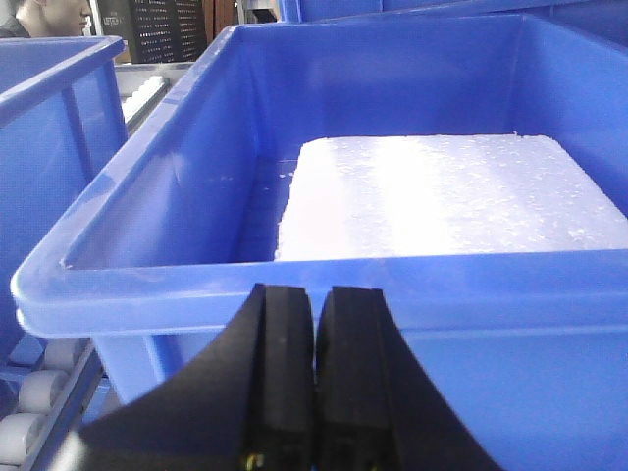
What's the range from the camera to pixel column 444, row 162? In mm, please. about 436 millimetres
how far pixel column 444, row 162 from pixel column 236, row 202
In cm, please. about 19.8 centimetres
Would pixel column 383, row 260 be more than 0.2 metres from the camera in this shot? no
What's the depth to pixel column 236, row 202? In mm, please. about 470 millimetres
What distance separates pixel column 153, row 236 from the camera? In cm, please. about 25.0 centimetres
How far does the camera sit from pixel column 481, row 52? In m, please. about 0.562 metres
